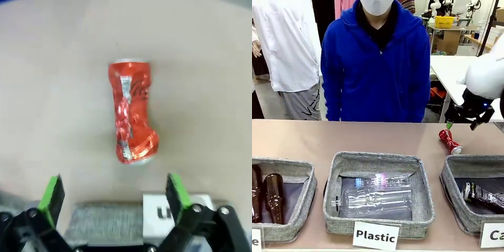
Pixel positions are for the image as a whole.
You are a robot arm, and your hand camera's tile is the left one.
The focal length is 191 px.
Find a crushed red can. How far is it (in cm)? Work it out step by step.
Location: (131, 110)
Edges: (129, 61), (139, 160)
Apparent size = sqrt((139 - 129)**2 + (160 - 61)**2) = 100 px
Real size ~ 11.7 cm
Distance = focal length * real size / apparent size = 191 * 11.7 / 100 = 22.3 cm
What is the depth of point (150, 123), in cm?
26.4
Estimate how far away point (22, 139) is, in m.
0.292
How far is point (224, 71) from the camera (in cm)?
23.6
